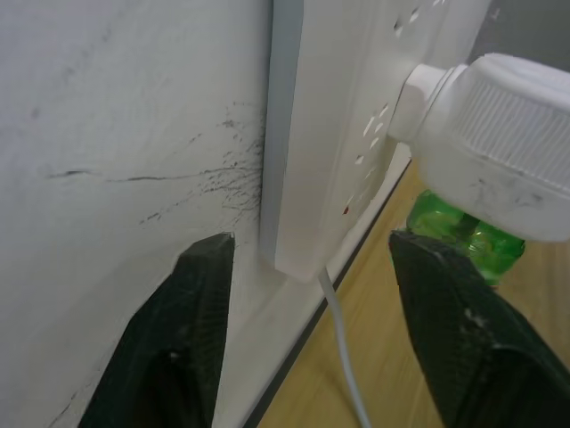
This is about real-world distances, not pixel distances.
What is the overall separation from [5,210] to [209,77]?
0.173ft

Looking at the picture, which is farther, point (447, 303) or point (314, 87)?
point (314, 87)

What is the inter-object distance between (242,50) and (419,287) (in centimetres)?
7.5

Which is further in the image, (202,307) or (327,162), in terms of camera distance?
(327,162)

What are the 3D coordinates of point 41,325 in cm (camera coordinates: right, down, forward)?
(-5.4, 2.5, 7.7)

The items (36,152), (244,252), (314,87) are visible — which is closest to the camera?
(36,152)

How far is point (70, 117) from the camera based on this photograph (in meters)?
0.07

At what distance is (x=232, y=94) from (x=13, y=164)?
54 millimetres

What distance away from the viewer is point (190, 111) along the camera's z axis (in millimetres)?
87

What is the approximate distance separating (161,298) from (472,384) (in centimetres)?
5.9

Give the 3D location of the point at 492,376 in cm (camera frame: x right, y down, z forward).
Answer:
(3.6, 2.8, 6.0)

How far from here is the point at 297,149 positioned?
0.11 metres

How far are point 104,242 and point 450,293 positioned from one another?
0.08m

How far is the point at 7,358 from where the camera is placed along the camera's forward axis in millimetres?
74

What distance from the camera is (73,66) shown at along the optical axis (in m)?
0.06

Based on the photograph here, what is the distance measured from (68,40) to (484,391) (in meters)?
0.10

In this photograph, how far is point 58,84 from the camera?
0.203 feet

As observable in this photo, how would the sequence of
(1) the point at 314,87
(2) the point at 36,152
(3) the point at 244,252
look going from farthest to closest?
(3) the point at 244,252 → (1) the point at 314,87 → (2) the point at 36,152

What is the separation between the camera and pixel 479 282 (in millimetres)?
68

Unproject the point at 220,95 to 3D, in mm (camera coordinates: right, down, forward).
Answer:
(-17, -31, 93)

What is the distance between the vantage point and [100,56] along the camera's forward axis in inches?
2.58

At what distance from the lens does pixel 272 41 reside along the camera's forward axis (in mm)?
97
